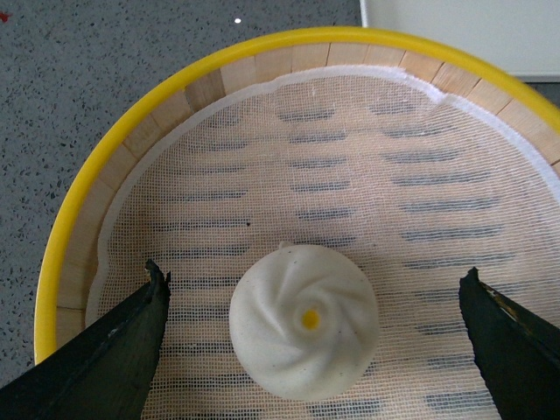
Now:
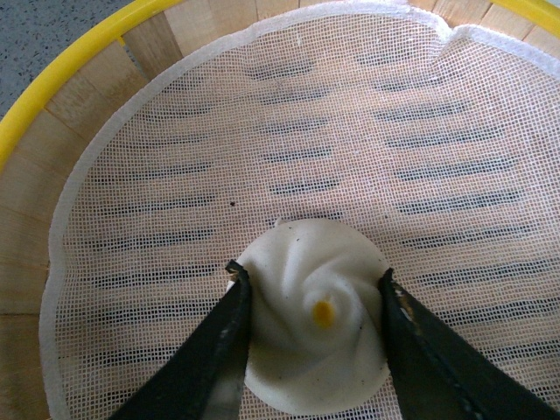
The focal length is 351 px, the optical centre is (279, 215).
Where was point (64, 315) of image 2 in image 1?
[104, 305]
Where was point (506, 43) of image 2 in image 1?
[483, 115]
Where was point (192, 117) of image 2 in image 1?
[220, 148]
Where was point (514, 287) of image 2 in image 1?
hidden
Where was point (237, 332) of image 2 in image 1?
on the gripper
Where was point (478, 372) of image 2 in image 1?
on the gripper
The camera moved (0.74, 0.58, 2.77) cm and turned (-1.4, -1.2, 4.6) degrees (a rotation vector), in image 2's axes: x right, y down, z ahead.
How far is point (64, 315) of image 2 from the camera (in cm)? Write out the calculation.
Same point in image 1: (104, 305)
Lens distortion: small
Corrected for the turn = (104, 305) rotated by (1.4, 1.2, -4.6) degrees = (121, 308)
Shift in x = 121 - 64 = 57 px
Pixels from centre = 121 - 279 = -158 px
Depth = (focal length · move right - pixels from centre · move ahead) / shift = (351 · 0.74 - (-158) · 2.77) / 57 = (259.74 - (-437.66)) / 57 = 697.4 / 57 = 12.2 cm
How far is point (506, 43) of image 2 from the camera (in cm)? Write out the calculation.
Same point in image 1: (483, 115)
Lens distortion: small
Corrected for the turn = (483, 115) rotated by (1.4, 1.2, -4.6) degrees = (485, 88)
Shift in y = 88 - 43 = 45 px
Pixels from centre = 88 - 215 = -127 px
Depth = (focal length · move down - pixels from centre · move ahead) / shift = (351 · 0.58 - (-127) · 2.77) / 45 = (203.58 - (-351.79)) / 45 = 555.37 / 45 = 12.3 cm
